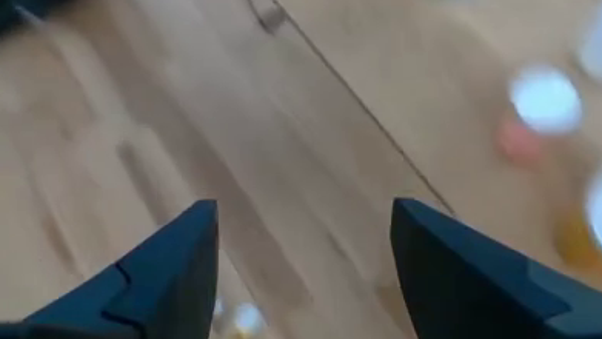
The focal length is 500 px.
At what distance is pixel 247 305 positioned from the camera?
43.1cm

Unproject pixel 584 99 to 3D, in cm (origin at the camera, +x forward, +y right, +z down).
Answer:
(28.3, 15.6, -3.9)

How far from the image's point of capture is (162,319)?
0.212ft

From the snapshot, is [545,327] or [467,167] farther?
[467,167]

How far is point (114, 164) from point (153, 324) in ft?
1.512

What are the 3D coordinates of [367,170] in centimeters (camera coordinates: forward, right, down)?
(44.4, 5.7, 0.0)

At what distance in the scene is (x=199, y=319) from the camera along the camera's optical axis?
8.6 centimetres

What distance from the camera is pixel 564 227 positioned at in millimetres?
268

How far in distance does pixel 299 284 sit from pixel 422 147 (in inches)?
7.48

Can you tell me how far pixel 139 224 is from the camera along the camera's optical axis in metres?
0.468

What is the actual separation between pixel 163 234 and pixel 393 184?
367mm

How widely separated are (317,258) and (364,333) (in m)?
0.069

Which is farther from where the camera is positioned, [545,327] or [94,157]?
[94,157]

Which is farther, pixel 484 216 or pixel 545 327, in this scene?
pixel 484 216

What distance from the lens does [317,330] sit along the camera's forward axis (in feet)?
1.374

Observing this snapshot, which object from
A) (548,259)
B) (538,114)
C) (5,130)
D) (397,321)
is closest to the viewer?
(538,114)

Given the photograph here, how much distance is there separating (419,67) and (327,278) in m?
0.202

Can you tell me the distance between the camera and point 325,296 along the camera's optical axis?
0.424 meters

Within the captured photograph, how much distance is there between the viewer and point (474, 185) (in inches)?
11.08

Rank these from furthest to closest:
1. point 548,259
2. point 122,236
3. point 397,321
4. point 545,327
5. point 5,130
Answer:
point 5,130, point 122,236, point 397,321, point 548,259, point 545,327

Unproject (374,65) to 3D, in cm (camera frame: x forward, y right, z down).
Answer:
(30.9, 4.5, -6.5)

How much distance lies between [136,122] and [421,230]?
1.476 feet

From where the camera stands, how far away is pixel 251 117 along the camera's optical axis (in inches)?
18.73
